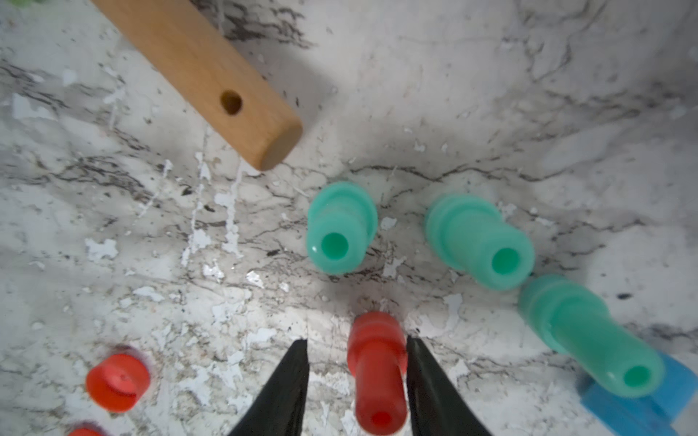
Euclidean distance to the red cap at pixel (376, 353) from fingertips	1.0 centimetres
